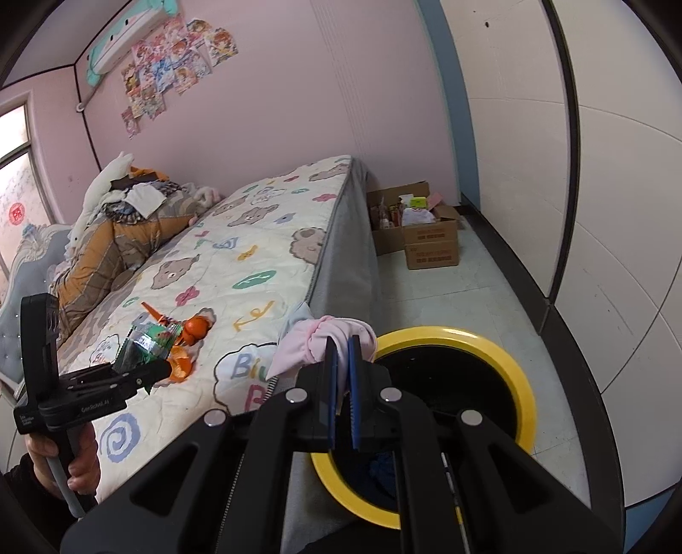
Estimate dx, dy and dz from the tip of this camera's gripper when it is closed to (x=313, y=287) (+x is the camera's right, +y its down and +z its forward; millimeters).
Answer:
(-58, -16, 379)

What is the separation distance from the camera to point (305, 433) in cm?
6.8

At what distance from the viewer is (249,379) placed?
0.329m

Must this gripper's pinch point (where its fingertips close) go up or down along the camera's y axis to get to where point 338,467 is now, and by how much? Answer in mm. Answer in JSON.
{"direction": "down", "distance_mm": 187}

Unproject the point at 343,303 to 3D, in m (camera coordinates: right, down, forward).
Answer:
(0.001, 0.055, 0.540)

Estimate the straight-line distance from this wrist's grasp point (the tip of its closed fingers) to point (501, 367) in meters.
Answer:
0.263

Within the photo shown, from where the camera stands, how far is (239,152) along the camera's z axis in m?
1.582

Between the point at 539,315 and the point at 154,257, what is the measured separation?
6.164ft

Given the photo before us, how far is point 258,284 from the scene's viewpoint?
0.533 m

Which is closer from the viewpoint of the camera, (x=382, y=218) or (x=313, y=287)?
(x=313, y=287)

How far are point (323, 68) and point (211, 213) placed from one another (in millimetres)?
1125

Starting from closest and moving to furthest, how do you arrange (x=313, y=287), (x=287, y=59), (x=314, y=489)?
(x=314, y=489), (x=313, y=287), (x=287, y=59)

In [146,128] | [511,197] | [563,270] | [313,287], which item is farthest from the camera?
[146,128]

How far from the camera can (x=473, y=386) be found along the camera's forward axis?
12.90 inches

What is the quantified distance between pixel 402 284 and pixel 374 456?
0.965 m

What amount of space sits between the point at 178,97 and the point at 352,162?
56.39 inches

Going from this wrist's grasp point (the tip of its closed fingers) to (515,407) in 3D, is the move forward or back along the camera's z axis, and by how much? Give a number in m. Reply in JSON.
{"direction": "forward", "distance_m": 0.109}

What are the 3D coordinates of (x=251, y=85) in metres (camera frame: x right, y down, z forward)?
(-0.593, -1.243, 1.286)

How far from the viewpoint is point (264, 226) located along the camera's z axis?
83.2cm

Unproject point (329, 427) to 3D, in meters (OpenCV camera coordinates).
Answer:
(-0.004, 0.046, 0.070)

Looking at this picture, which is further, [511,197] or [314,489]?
[511,197]

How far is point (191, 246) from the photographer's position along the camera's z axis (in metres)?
0.962

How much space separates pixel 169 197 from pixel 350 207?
1184 millimetres

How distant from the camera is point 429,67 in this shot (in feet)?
3.727

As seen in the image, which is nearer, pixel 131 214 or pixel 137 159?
pixel 131 214

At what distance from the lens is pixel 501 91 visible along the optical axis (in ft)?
2.044

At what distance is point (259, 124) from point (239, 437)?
71.88 inches
